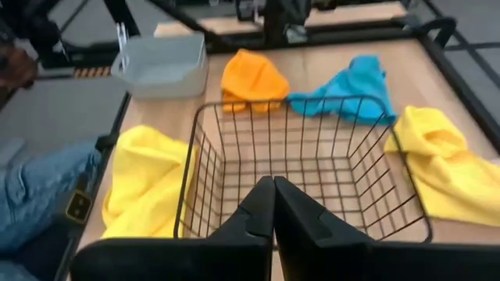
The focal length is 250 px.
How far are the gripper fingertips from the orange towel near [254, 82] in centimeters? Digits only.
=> 42.5
